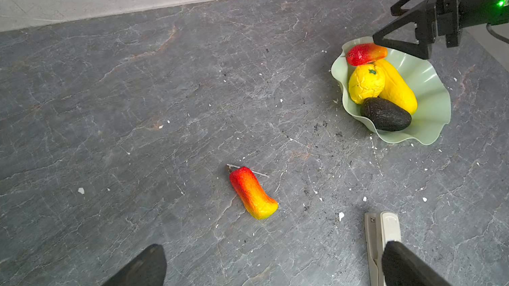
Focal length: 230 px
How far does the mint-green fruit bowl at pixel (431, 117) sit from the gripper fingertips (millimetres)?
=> roughly 447 millimetres
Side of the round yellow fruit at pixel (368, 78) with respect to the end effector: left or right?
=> right
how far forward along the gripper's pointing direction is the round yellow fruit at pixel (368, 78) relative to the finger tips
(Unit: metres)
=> roughly 0.343 metres
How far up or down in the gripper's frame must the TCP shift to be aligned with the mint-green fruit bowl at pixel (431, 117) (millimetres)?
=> down: 80 millimetres
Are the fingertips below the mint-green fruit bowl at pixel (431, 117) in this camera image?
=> yes
